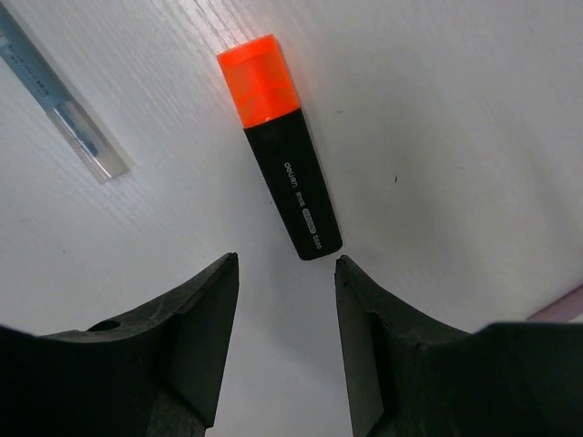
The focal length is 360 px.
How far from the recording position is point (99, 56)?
15.7cm

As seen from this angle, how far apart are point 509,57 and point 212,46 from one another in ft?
0.439

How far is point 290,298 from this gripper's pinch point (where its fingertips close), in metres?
0.060

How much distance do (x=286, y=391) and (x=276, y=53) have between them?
19.5 centimetres

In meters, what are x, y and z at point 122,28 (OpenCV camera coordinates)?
(-0.077, -0.081, 0.153)

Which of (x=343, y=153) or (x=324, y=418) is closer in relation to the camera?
(x=343, y=153)

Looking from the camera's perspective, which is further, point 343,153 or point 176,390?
point 343,153

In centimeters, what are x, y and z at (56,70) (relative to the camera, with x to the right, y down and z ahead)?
(-10.9, -6.5, 15.9)

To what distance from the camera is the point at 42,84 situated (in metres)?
0.156

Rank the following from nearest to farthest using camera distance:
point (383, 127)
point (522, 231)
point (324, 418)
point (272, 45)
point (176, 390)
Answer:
point (176, 390)
point (272, 45)
point (383, 127)
point (522, 231)
point (324, 418)

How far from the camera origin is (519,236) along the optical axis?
19.2 cm

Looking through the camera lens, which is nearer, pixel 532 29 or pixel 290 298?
pixel 532 29

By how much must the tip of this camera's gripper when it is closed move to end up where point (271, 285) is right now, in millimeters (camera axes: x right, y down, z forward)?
(-10, 20, 50)

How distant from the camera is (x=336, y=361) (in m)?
0.219

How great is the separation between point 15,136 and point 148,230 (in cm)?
7.5

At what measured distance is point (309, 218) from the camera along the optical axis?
0.173 meters

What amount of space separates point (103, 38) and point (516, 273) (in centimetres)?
24.0

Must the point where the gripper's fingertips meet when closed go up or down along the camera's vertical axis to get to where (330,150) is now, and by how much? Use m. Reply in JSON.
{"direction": "up", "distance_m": 0.051}

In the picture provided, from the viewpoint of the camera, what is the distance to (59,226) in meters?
0.184

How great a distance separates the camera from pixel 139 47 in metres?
0.156

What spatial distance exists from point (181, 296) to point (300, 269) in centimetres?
10.5

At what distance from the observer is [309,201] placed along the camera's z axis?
0.169 metres

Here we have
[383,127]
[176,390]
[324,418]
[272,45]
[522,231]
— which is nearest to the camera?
[176,390]

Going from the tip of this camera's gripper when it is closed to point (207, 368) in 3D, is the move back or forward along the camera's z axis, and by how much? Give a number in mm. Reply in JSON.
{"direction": "back", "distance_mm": 48}

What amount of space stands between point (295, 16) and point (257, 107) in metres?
0.043

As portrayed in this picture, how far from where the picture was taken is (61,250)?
18.9cm

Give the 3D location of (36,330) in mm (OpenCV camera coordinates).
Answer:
(-154, 67, 207)
